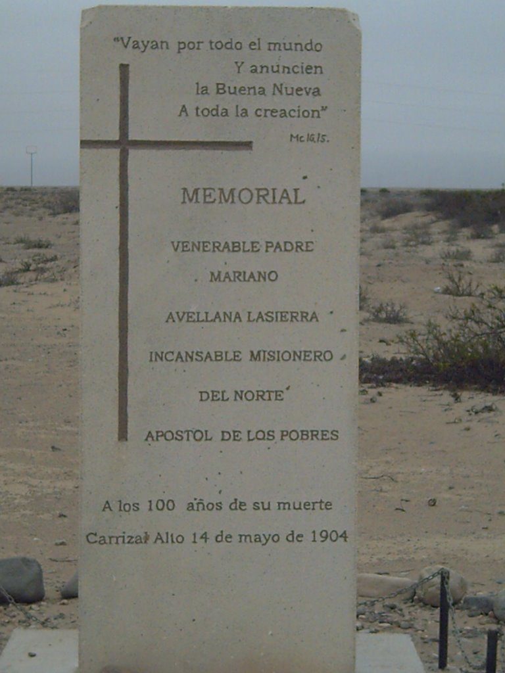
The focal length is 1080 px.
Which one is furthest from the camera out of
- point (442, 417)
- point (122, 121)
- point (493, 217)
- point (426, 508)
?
point (493, 217)

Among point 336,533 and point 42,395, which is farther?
point 42,395

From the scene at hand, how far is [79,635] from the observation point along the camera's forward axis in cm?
388

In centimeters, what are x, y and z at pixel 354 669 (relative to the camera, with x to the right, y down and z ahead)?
(37, 121, 395)

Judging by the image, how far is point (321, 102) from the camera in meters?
3.77

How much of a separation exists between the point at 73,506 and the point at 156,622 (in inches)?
111

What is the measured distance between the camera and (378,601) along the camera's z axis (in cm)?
480

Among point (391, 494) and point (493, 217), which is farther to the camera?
point (493, 217)

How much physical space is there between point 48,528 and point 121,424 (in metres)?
2.58

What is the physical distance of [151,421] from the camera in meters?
3.82

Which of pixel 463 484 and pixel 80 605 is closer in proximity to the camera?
pixel 80 605

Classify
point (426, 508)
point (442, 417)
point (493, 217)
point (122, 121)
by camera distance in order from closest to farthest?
point (122, 121) < point (426, 508) < point (442, 417) < point (493, 217)

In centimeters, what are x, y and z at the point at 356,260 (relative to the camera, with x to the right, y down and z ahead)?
(37, -27, 383)

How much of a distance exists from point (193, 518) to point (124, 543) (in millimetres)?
259

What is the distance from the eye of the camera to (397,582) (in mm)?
5125

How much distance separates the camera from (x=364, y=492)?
6.98 metres

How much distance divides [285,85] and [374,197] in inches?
2102

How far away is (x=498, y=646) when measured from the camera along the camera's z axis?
4.64 meters

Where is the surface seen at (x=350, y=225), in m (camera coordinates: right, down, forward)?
(0.34, -0.39, 3.80)

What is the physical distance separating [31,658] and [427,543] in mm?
2583

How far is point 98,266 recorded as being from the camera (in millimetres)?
3768

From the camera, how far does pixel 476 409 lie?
346 inches

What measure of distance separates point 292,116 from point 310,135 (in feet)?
0.30
